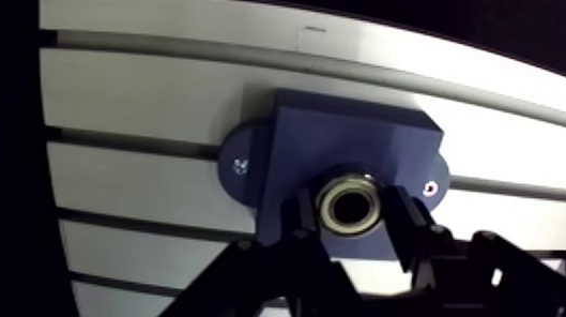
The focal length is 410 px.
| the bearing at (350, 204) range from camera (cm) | 17.8 |
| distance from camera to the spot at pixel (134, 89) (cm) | 18.2 |
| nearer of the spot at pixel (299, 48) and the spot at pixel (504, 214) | spot at pixel (299, 48) |
